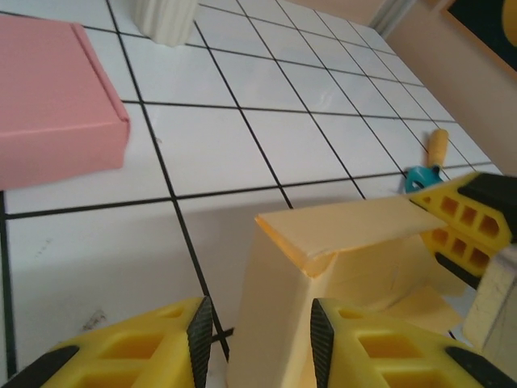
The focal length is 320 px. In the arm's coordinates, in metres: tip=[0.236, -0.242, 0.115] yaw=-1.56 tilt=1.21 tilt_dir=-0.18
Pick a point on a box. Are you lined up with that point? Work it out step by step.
Box: at (283, 292)
Where the gripper would land if lowered vertically: (170, 378)
Gap right in the picture ≈ 0.019 m
Gap up in the picture ≈ 0.018 m
Picture right, in the arm's axes = (cos(yaw), sin(yaw)) = (cos(-1.56), sin(-1.56)) = (0.011, -1.000)
Picture up, in the arm's axes = (-sin(yaw), cos(yaw)) = (1.000, 0.011)
Move = gap right × picture right + gap up × picture up = 0.019 × (0.011, -1.000) + 0.018 × (1.000, 0.011) = (0.018, -0.019) m
Target = tip + move = (0.236, -0.242) + (0.018, -0.019) = (0.254, -0.261) m
Length of the move = √(0.018² + (-0.019)²) = 0.026 m
Lined up (within 0.02 m)? 0.026 ≥ 0.02, so no
